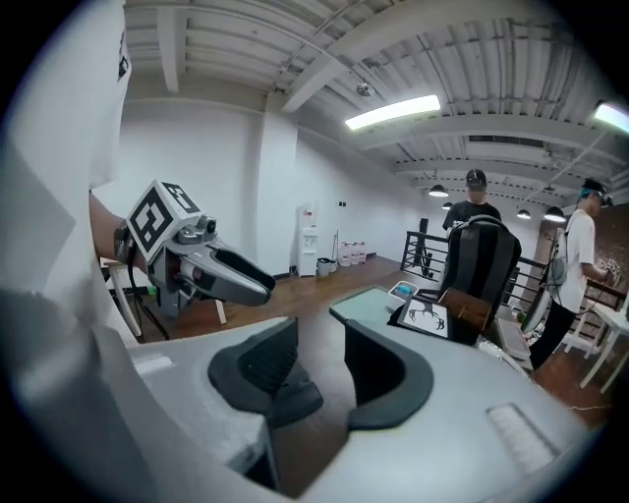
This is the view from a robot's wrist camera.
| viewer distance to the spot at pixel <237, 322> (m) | 1.39 |
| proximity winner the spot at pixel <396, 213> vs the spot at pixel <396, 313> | spot at pixel <396, 313> |
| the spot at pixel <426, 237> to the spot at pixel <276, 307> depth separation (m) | 0.53 |
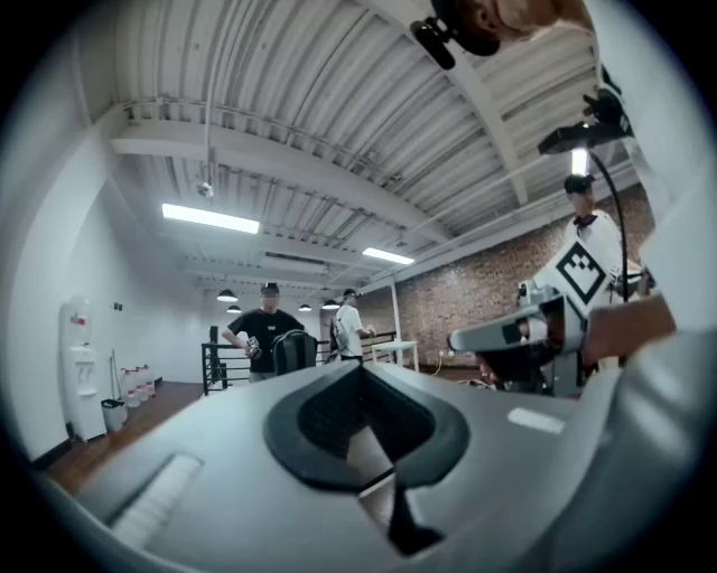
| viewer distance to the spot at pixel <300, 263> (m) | 3.65 |
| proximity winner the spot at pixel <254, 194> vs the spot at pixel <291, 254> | spot at pixel <254, 194> |
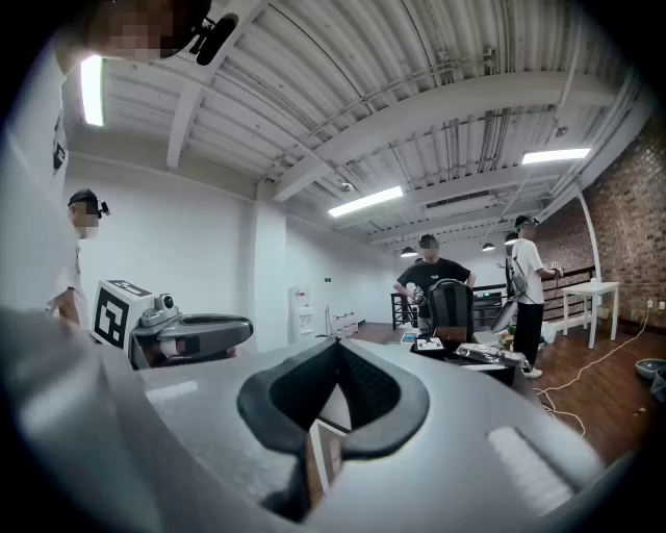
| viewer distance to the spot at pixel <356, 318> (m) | 4.17 |
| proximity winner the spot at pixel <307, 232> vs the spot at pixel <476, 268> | spot at pixel <307, 232> |
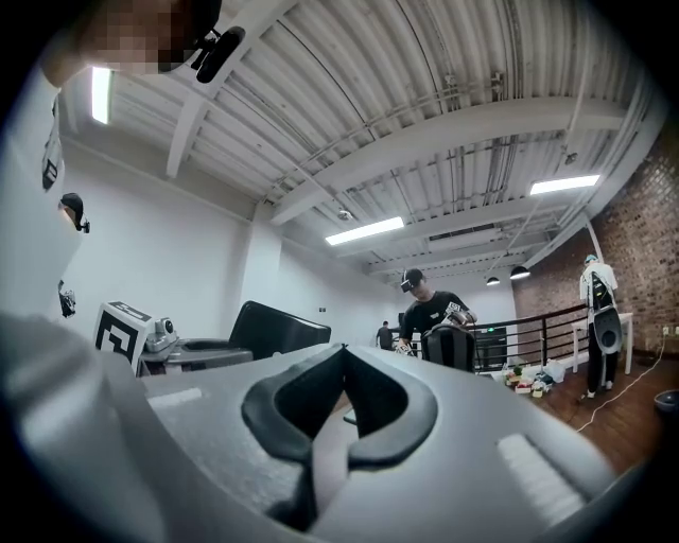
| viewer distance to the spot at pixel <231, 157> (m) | 1.52 |
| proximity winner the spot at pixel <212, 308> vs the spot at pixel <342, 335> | spot at pixel <212, 308> |
